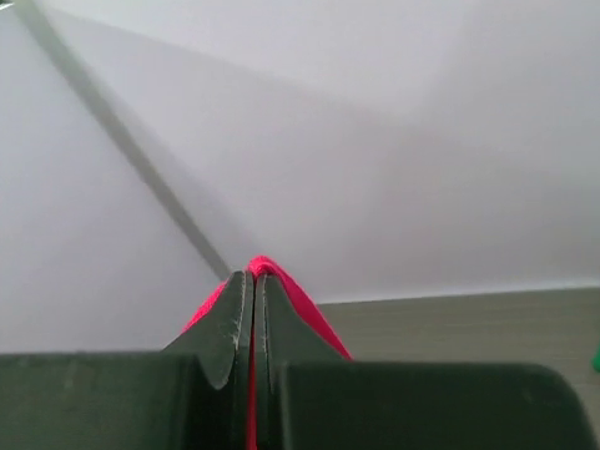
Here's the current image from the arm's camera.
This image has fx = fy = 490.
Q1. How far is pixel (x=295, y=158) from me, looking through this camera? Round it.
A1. 97 cm.

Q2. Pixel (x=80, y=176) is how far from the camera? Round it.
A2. 101 cm.

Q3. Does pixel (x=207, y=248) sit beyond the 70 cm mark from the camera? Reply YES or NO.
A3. YES.

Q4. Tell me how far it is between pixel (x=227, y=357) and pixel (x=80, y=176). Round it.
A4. 105 cm.

